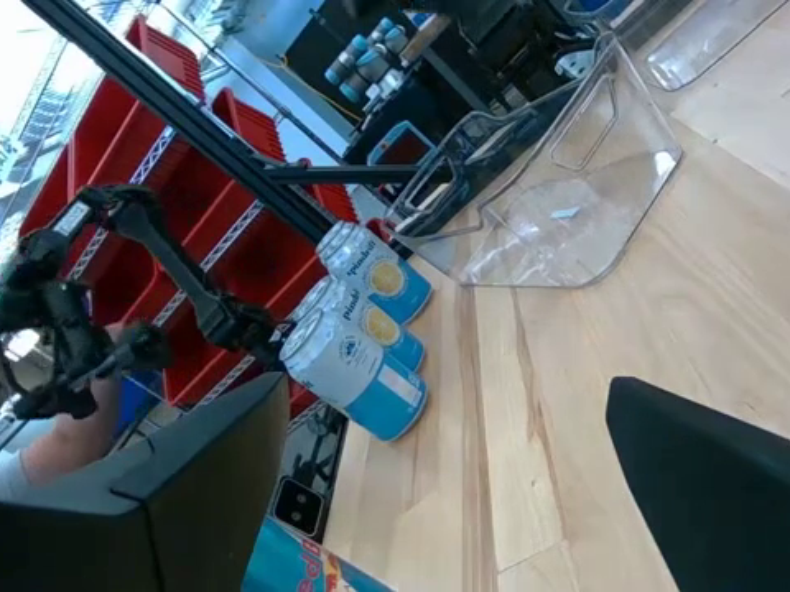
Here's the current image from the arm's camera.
Is the silver-topped soda can located at (338, 362) inside 10 centimeters of the manipulator's finger tips?
1) No 2) Yes
1

